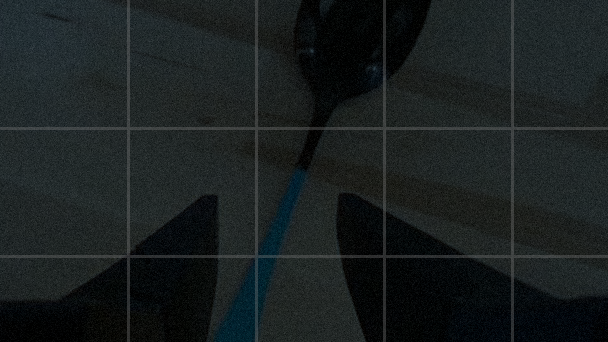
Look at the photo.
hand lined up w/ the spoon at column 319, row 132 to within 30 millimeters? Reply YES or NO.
YES
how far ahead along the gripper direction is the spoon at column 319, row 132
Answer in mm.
61 millimeters
